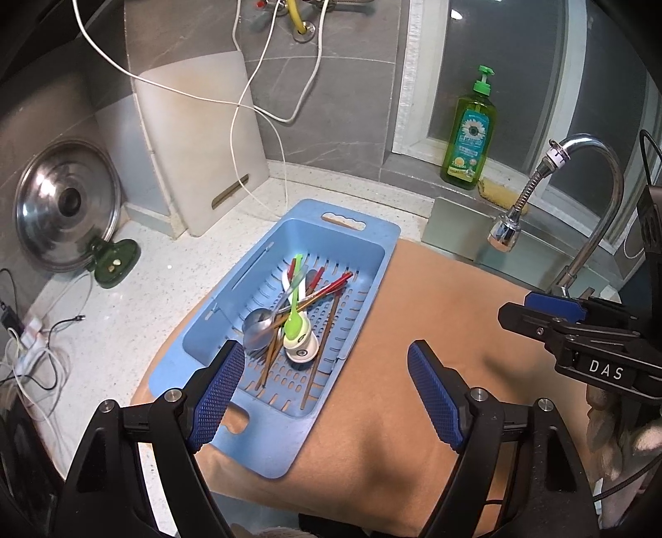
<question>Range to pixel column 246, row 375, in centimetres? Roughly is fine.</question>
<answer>30 cm, roughly.</answer>
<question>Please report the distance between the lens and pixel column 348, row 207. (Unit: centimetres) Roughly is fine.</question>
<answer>Roughly 56 cm from the viewpoint.</answer>
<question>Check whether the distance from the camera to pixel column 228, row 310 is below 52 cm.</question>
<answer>Yes</answer>
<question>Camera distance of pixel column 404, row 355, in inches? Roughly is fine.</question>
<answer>Roughly 12 in from the viewpoint.</answer>
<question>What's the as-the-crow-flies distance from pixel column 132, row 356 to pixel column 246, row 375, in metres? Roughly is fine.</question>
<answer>I get 0.21 m.</answer>
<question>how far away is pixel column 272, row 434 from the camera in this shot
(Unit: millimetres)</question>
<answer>The camera is 196 mm from pixel column 272, row 434.</answer>
